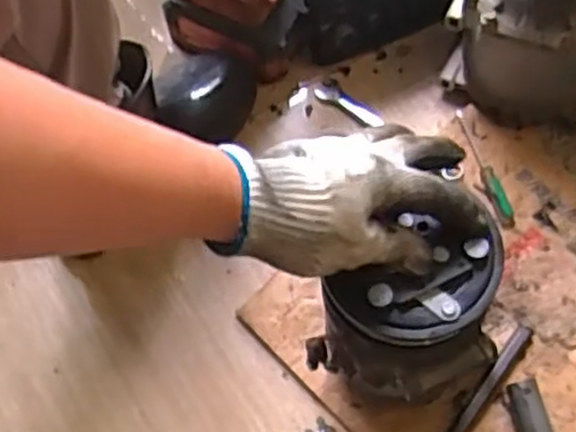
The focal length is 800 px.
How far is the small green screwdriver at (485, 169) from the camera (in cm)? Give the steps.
Edge pixels: (455, 113), (512, 227)
Real size across the view ≈ 11.8 cm
Size in pixels = √((512 - 455)² + (227 - 113)²) = 127 px
Depth = focal length · real size / size in pixels = 800 · 11.8 / 127 = 74.3 cm
